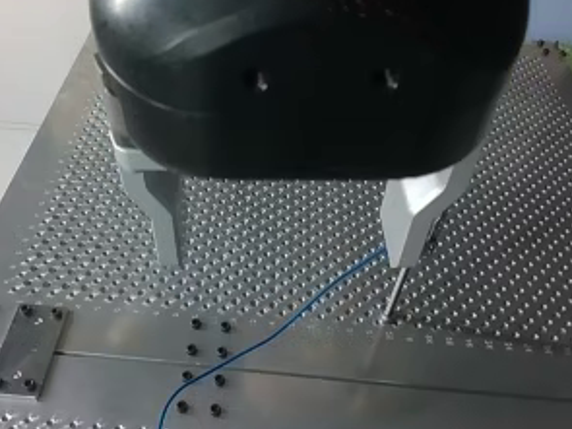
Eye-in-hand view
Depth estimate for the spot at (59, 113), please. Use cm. From the viewpoint of this photo, the spot at (59, 113) is 81.7 cm away.
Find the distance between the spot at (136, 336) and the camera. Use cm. The spot at (136, 336) lies at roughly 57.2 cm from the camera.
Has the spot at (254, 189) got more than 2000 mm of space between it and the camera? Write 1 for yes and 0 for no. 0
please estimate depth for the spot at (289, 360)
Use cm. From the viewpoint of this photo, the spot at (289, 360) is 57.2 cm away.
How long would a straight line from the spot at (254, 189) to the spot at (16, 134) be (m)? Going straight from the spot at (254, 189) to the spot at (16, 134) covers 1.353 m.
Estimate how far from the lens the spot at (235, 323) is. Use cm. Relative to the camera, the spot at (235, 323) sits at a depth of 59.6 cm.
